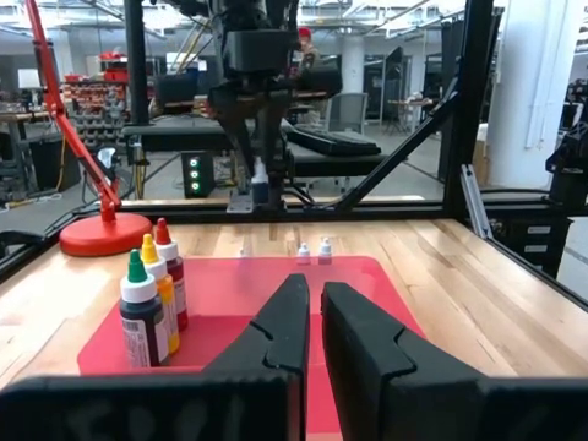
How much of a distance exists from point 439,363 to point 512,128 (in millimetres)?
4123

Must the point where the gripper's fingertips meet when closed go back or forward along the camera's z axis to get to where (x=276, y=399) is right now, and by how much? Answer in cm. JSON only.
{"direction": "back", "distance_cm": 7.4}

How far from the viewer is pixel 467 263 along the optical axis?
60.7 cm

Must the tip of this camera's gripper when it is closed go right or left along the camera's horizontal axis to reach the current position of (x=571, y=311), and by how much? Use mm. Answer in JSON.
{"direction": "right", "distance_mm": 331}

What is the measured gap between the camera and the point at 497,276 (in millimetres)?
570

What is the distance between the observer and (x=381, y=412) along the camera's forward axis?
2.47 inches

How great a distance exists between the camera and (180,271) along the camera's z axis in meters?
0.393

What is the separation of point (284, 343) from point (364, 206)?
0.782 meters

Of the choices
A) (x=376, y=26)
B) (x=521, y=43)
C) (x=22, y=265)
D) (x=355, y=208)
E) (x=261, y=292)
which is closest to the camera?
(x=261, y=292)

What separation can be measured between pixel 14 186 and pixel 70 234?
378.5cm

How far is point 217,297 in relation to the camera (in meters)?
0.449

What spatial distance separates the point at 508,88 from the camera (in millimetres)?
3537

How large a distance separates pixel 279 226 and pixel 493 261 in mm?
373

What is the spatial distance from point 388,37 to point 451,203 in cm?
412.6

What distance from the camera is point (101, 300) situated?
0.522 metres

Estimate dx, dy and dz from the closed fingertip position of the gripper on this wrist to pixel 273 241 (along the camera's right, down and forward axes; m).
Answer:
(-0.043, 0.018, 0.587)

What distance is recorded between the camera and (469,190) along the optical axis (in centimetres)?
77.0

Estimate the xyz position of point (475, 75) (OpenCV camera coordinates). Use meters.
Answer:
(0.335, -0.268, 0.739)

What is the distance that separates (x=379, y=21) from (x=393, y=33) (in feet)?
0.680

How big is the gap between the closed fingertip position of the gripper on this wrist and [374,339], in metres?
0.039

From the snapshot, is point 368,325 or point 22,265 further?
point 22,265

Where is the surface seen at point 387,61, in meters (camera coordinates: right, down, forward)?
(1.039, -1.764, 4.445)

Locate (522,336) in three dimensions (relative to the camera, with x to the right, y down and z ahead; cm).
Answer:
(25.0, 12.7, 43.7)

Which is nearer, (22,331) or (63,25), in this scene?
(22,331)

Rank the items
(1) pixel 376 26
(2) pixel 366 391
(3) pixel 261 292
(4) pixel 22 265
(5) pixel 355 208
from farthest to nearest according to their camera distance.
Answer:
(1) pixel 376 26
(5) pixel 355 208
(4) pixel 22 265
(3) pixel 261 292
(2) pixel 366 391

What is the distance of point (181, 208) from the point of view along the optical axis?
2.744 feet

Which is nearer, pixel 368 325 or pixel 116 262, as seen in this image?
pixel 368 325
